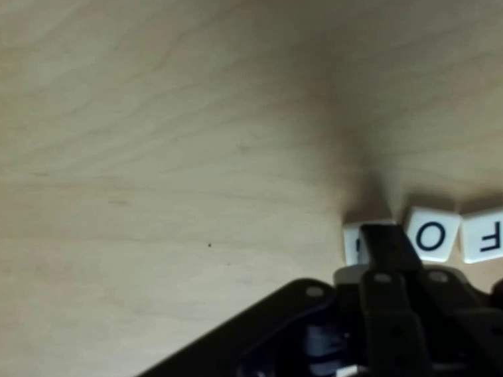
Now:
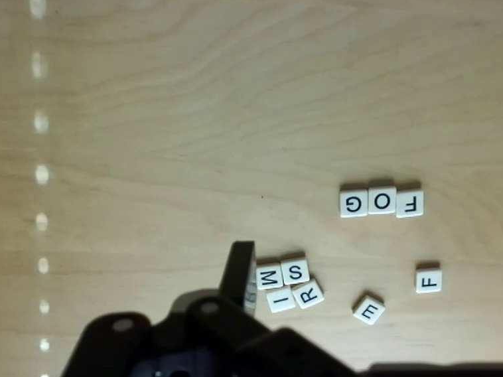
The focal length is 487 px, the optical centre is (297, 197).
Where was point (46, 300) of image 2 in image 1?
out of view
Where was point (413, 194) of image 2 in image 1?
[495, 219]
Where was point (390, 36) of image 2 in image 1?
out of view
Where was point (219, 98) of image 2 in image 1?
[101, 53]
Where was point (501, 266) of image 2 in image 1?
out of view
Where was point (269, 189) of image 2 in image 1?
[223, 229]
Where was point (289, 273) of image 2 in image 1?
out of view
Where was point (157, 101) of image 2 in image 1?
out of view
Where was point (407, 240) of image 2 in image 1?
hidden
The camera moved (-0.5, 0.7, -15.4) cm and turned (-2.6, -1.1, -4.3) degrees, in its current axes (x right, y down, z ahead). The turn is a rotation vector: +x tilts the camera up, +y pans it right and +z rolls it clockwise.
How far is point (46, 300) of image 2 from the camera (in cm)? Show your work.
Match in image 1: out of view, so can't triangulate
Depth ≈ 34.8 cm
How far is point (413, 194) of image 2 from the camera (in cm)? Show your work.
Match in image 1: (495, 219)
Lens distortion: small
Corrected for the turn = (495, 219) rotated by (2.6, 1.1, 4.3) degrees = (504, 212)
Parallax in x = 504 - 413 = 91 px
Pixels from centre = 504 - 297 = 207 px
Depth = (focal length × move right - pixels from centre × move ahead) / parallax = (487 × (-0.5) - 207 × (-15.4)) / 91 = (-243.5 - (-3187.8)) / 91 = 2944.3 / 91 = 32.4 cm
